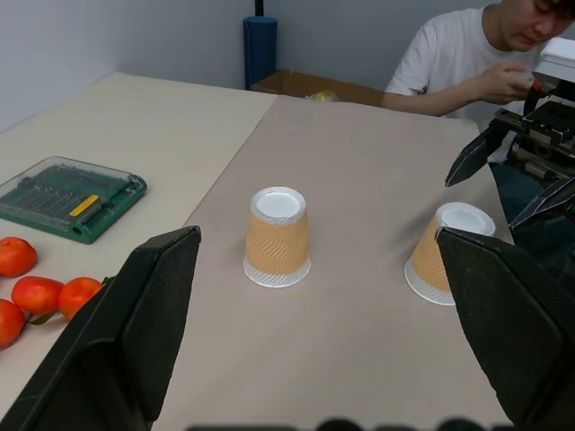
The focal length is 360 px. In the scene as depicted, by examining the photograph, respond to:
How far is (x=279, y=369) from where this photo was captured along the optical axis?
0.299m

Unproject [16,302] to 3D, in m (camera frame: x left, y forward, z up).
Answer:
(0.245, 0.317, -0.077)

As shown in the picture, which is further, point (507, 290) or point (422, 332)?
point (422, 332)

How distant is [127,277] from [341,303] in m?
0.308

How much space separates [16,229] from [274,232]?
1.036 feet

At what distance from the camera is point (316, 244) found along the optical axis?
1.357 feet

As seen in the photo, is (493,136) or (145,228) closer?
(493,136)

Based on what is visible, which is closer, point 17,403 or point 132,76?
point 17,403

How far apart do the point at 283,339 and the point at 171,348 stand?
258 mm

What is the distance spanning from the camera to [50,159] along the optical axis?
0.510 meters

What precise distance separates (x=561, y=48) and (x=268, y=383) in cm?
32.4

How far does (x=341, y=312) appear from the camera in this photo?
34.6 cm

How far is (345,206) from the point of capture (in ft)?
1.550

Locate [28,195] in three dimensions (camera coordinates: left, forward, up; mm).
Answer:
(326, 440, 27)

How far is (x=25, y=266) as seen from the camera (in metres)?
0.359

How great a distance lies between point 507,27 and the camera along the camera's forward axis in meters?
0.818

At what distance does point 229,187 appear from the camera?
0.496 m

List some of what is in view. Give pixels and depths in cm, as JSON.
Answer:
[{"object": "person", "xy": [467, 58], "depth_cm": 87.3}]
